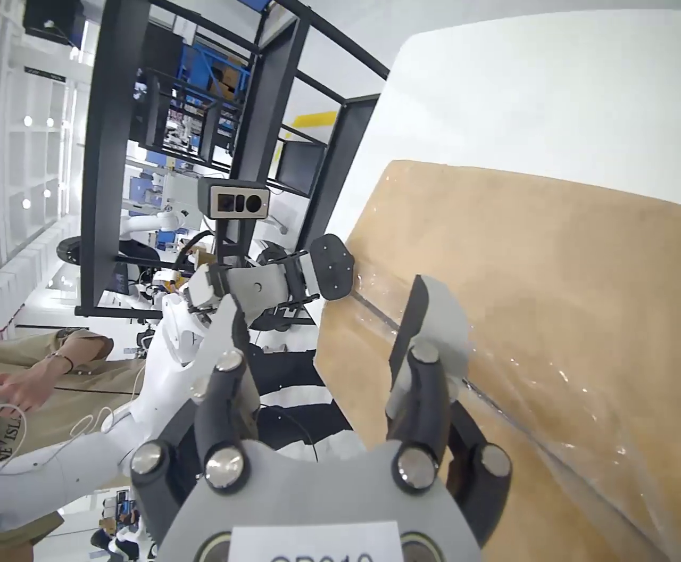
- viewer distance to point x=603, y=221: 0.122 m
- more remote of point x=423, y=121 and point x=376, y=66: Point x=376, y=66
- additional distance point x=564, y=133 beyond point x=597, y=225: 0.135 m
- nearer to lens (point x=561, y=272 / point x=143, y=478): Point x=143, y=478
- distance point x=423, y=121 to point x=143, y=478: 0.519 m
